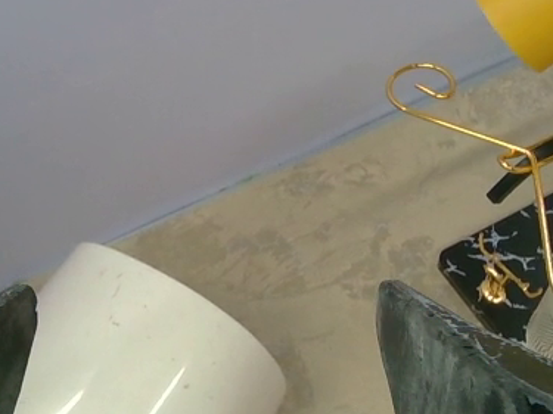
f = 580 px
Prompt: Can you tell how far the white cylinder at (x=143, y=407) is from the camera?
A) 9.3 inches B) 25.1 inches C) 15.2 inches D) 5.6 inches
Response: C

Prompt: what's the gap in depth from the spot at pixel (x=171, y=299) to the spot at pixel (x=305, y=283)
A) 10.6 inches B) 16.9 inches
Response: A

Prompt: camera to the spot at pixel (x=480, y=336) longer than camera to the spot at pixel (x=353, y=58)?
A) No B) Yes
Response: A

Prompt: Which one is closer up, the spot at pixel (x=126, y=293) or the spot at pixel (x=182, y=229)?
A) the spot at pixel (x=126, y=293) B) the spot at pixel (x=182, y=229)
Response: A

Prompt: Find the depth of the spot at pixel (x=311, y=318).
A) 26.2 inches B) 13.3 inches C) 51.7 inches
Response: A

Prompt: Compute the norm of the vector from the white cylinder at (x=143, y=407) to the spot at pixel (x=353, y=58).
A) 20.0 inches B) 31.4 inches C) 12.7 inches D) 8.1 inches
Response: A

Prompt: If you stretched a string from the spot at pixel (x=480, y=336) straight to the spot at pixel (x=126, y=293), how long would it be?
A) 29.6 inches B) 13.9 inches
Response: B

